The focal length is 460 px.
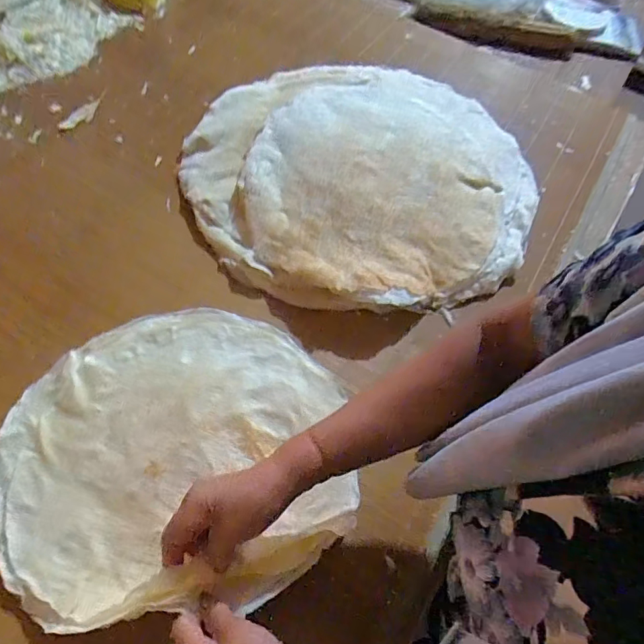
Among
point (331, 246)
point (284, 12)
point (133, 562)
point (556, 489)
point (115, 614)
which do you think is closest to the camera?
point (556, 489)

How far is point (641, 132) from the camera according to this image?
0.917m

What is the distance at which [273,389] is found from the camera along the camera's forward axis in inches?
20.85

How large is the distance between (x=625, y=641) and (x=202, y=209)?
620 mm

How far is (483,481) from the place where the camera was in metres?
0.294

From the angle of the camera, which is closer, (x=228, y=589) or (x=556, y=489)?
(x=556, y=489)

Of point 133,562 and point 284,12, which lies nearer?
point 133,562

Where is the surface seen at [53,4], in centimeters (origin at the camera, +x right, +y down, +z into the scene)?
(-53.8, -62.5, 94.0)

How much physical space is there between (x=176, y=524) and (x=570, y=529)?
27.0cm

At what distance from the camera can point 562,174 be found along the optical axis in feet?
2.696

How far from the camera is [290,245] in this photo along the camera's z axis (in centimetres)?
60.9

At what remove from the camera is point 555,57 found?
1.098 metres

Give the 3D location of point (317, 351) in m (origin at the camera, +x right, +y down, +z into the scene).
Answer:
(-0.008, 0.039, 0.576)

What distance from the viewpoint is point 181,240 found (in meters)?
0.626

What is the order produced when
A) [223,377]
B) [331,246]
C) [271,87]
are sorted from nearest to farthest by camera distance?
[223,377] < [331,246] < [271,87]

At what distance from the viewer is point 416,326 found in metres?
0.614

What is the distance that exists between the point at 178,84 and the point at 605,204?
2.418 ft

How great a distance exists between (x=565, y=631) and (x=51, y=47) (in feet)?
3.535

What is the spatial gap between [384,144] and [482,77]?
37.2cm

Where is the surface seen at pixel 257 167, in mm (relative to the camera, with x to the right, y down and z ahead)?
(-93, -210, 658)

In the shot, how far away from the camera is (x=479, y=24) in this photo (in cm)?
108.0

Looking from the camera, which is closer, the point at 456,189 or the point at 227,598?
the point at 227,598

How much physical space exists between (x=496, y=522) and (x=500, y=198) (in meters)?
0.546
